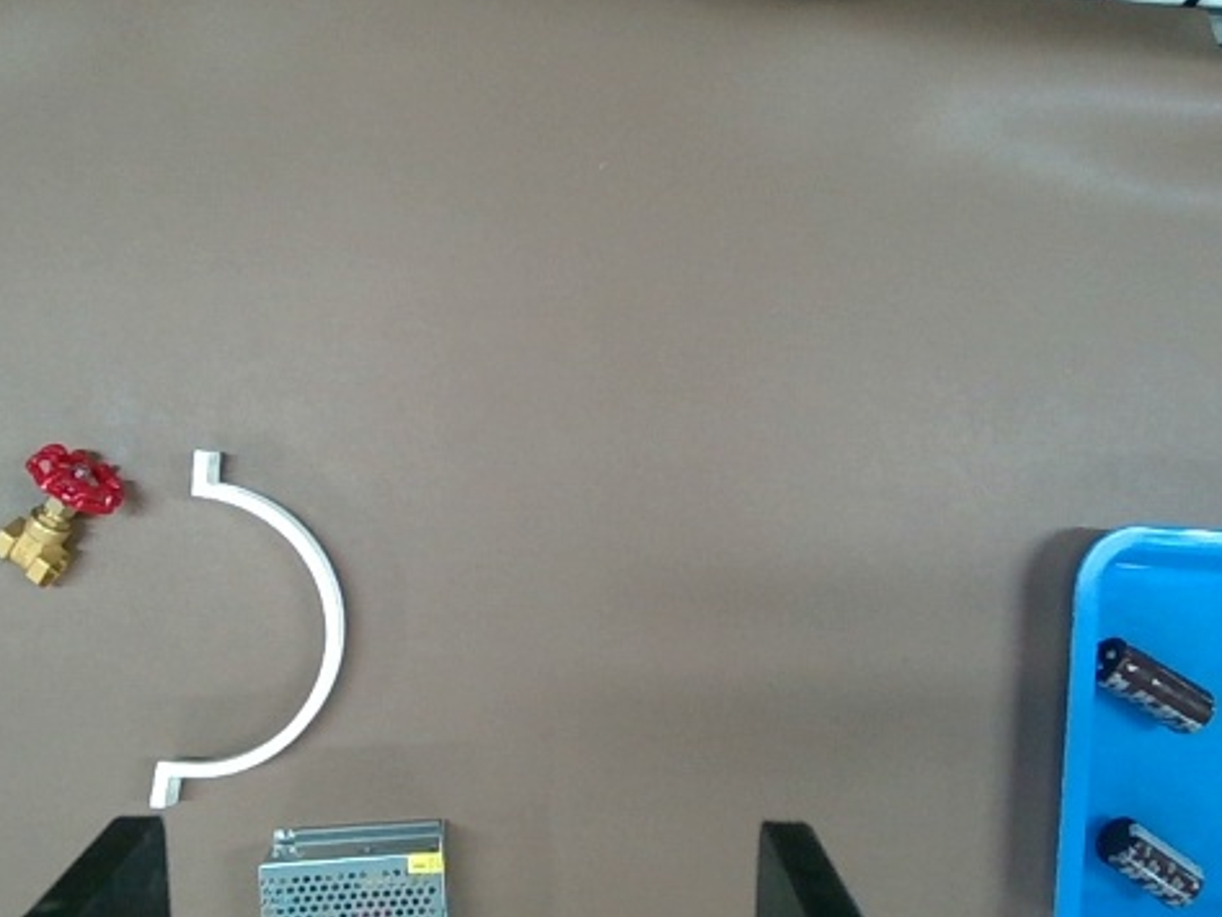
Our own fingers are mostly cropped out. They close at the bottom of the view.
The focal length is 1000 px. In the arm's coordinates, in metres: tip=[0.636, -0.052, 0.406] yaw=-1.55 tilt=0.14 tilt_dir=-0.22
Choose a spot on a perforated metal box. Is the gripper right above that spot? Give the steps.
Perforated metal box: pixel (352, 897)
Where the gripper would land: (485, 642)
Offset right in the image ≈ -0.073 m
Offset up in the image ≈ -0.132 m
Image right, in the arm's axes = (cos(yaw), sin(yaw)) = (cos(-1.55), sin(-1.55)) = (0.021, -1.000)
Image up, in the arm's axes = (-sin(yaw), cos(yaw)) = (1.000, 0.021)
Move = offset right × image right + offset up × image up = -0.073 × (0.021, -1.000) + (-0.132) × (1.000, 0.021) = (-0.134, 0.070) m
Goal = tip + move = (0.636, -0.052) + (-0.134, 0.070) = (0.502, 0.018) m
Distance to move = √((-0.134)² + 0.070²) = 0.151 m
Lined up (within 0.02 m)? 0.151 ≥ 0.02, so no
